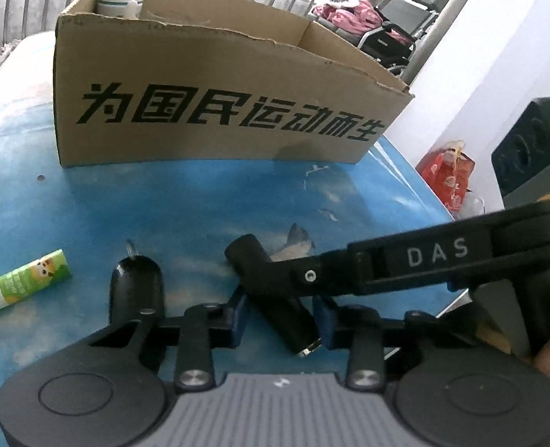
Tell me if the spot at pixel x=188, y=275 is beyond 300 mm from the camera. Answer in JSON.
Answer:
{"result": false}
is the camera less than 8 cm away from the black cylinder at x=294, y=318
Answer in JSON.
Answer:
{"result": false}
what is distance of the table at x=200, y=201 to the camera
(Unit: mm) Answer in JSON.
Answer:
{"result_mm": 208}
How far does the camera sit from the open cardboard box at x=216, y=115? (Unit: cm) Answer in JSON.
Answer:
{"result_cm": 20}
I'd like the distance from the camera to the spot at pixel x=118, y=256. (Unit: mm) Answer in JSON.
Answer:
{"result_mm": 156}
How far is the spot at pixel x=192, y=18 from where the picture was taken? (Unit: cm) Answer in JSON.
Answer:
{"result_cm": 29}
